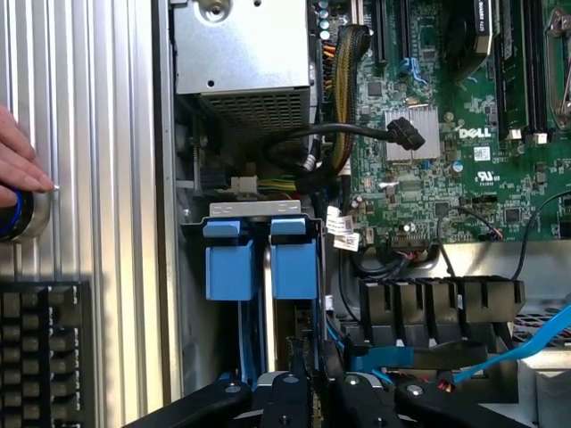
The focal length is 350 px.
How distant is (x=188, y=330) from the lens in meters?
0.175

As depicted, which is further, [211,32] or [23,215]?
[23,215]

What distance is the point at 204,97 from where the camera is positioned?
168mm

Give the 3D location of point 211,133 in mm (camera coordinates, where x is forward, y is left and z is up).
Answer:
(197, 41, 48)

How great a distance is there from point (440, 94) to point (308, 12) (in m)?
0.185

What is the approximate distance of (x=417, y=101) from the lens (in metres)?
0.301

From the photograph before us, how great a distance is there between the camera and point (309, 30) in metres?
0.163

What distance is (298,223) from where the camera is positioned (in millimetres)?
164

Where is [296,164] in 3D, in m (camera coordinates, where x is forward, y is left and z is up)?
(0.302, -0.010, 0.046)

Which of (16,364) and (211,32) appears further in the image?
(16,364)

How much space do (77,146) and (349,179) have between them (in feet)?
0.893

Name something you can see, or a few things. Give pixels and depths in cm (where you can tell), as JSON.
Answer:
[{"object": "disk", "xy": [294, 259], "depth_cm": 16.9}, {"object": "keyboard", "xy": [36, 348], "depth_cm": 30.2}, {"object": "blue cable", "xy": [527, 346]}, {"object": "blue-ringed knob", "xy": [13, 214], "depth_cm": 31.4}, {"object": "drive cage", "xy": [254, 209], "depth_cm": 17.0}]

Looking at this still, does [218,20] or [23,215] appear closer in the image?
[218,20]

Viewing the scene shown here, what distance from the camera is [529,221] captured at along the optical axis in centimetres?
28.7

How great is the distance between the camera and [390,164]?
0.989 ft

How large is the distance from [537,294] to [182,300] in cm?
30.6

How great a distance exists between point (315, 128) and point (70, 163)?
0.265 meters

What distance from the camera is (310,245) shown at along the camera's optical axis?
0.169m
